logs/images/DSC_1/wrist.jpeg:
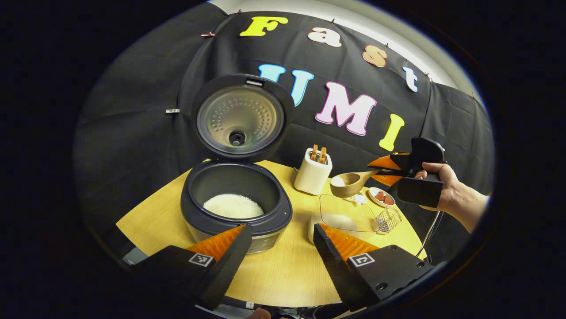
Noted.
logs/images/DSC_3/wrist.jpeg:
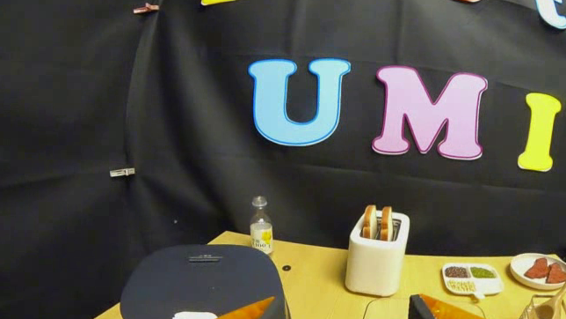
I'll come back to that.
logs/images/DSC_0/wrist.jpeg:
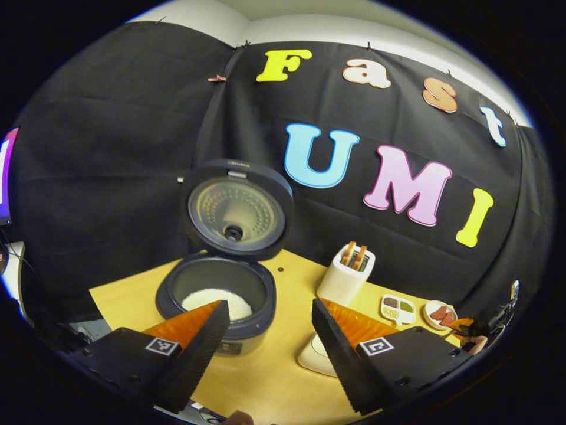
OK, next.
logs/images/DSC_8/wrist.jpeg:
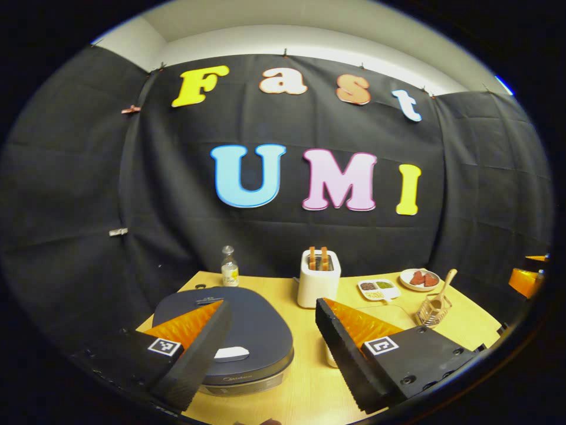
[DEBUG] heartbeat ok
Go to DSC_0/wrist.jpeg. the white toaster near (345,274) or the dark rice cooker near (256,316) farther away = the white toaster
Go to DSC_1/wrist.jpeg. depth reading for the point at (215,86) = 20.9 centimeters
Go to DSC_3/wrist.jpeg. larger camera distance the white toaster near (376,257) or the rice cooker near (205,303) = the white toaster
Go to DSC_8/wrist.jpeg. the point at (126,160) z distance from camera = 68.0 centimeters
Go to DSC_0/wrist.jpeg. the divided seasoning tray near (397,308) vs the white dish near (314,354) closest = the white dish
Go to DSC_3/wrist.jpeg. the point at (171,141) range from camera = 100.2 centimeters
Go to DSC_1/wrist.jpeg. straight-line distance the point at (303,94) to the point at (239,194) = 68.9 centimeters
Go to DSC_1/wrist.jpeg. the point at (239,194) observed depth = 39.0 centimeters
